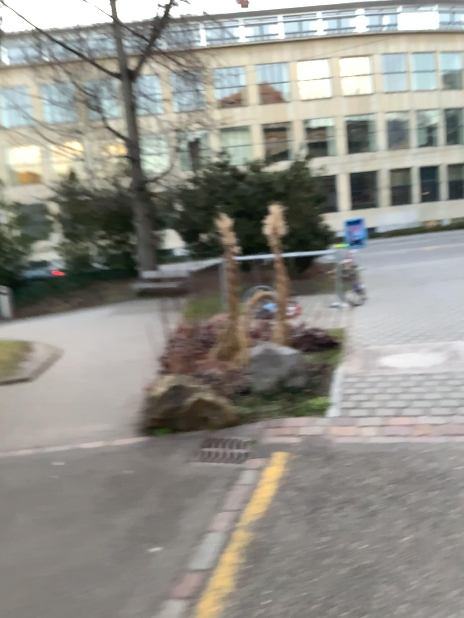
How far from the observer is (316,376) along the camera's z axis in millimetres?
4852

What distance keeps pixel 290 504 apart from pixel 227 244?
2.64m

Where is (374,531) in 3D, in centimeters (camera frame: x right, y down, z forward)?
(70, 112, 254)

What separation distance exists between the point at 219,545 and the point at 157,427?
1.79 m

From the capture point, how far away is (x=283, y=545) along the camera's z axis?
2.51m

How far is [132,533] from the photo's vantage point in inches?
108

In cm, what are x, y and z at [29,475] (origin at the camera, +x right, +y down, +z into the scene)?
(-139, 119, 358)

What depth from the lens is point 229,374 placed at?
4.97m

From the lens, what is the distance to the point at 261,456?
3.64 m

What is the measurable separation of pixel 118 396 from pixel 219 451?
1.54 meters

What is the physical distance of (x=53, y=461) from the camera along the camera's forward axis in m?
3.80

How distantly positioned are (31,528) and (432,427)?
8.92 feet

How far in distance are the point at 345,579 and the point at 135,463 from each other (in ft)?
6.13

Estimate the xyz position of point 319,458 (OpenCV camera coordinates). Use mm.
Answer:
(590, 1049, 3488)

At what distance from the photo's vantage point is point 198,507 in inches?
117

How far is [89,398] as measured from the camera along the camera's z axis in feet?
16.1

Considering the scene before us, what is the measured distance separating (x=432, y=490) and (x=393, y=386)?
5.87 ft

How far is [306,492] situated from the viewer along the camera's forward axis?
3.02 metres
